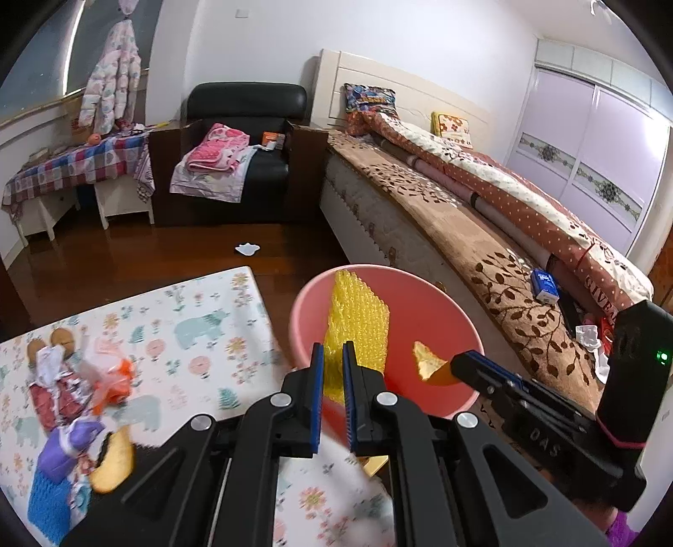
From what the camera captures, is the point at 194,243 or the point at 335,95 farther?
the point at 335,95

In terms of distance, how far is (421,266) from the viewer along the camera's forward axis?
642mm

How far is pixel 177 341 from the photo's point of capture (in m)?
0.237

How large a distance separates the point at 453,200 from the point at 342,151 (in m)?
0.598

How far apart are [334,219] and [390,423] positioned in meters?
1.186

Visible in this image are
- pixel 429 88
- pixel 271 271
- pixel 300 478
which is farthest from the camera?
pixel 429 88

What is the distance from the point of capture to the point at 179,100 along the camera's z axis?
1.176m

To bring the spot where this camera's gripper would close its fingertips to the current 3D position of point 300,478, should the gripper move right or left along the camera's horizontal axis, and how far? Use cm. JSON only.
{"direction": "left", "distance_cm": 2.7}

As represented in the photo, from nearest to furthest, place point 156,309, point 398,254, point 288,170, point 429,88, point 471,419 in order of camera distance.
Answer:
point 471,419 < point 156,309 < point 398,254 < point 288,170 < point 429,88

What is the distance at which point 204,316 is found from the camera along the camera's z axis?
10.52 inches

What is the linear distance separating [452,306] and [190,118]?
1767 millimetres

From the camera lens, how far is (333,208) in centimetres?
120.8

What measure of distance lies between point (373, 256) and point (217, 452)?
2.763ft

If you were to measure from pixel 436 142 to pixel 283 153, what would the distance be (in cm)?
80.8

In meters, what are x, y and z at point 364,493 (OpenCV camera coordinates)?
(0.024, 0.167, 0.157)

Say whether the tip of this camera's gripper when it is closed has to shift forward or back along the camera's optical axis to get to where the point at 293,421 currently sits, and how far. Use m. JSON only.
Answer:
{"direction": "back", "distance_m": 0.057}

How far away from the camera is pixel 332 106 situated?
148.6 cm

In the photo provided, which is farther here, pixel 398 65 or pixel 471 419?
pixel 398 65

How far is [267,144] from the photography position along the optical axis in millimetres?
1282

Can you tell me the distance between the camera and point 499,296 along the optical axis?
1.378 ft

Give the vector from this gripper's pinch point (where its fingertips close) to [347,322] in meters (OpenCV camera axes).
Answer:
(0.007, -0.014, 0.010)

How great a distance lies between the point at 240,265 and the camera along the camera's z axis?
3.559 feet

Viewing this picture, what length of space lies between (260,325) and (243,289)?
59 mm

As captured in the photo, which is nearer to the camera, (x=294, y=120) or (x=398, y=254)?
(x=398, y=254)

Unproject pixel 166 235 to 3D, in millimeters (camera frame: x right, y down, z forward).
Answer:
(-879, -259, 1145)

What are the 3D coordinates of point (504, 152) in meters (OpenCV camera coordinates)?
(1.846, -1.436, 2.085)

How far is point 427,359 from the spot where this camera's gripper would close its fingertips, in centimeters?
11.6
